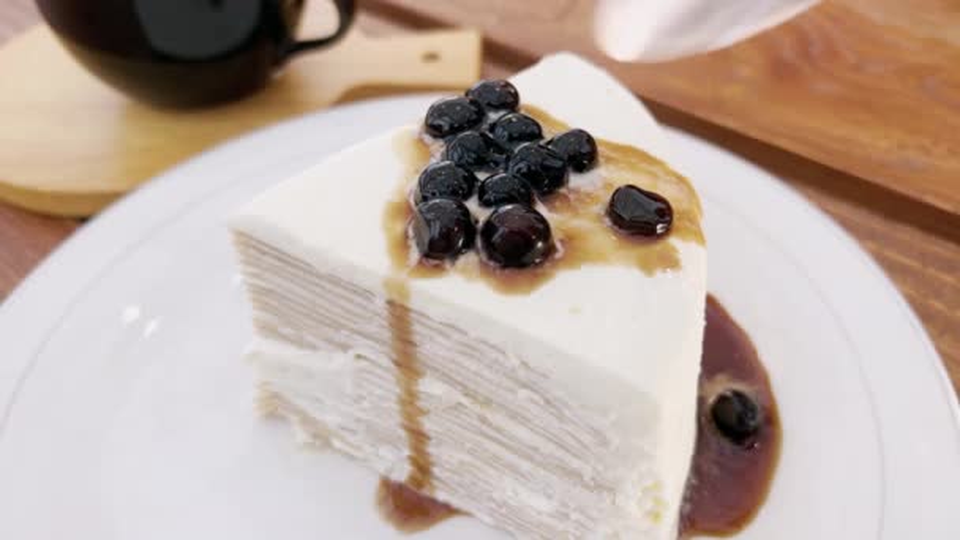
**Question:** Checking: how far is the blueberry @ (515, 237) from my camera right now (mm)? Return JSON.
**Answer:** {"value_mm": 206}

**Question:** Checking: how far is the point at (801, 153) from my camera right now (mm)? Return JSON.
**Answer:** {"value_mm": 287}

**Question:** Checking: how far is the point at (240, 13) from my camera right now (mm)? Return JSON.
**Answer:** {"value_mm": 274}

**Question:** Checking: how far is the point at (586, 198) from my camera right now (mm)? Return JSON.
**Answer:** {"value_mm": 221}

